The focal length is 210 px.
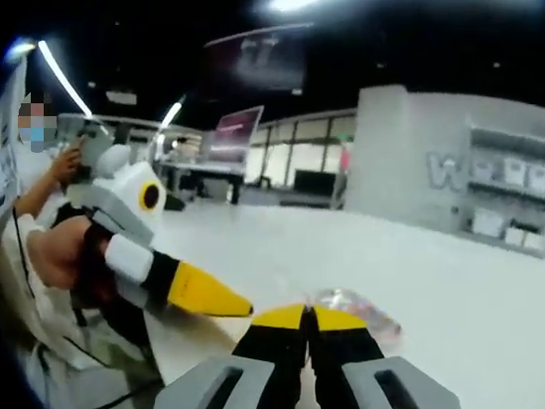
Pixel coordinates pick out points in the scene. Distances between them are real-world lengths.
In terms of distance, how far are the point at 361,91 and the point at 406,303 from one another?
3486 millimetres

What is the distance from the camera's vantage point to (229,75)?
0.773 meters

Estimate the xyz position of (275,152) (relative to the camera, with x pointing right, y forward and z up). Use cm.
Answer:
(5.8, 517.3, 129.9)

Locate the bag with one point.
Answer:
(354, 309)

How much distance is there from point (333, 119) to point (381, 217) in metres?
2.418

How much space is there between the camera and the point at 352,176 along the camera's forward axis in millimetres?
2945

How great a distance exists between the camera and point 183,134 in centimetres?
554.0

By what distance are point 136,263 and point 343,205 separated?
3163mm

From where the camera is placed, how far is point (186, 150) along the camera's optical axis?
18.184ft

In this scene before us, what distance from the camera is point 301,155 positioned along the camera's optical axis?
4.608 m

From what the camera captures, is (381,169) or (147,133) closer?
(381,169)

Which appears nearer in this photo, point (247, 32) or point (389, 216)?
point (247, 32)

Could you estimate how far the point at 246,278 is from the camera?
23.6 cm

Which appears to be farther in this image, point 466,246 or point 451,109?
point 451,109

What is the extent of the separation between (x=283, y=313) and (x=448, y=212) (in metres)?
2.846

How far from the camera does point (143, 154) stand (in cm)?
532.4

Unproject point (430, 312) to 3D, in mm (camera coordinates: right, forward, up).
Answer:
(176, 168, -125)

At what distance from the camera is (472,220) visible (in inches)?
59.44
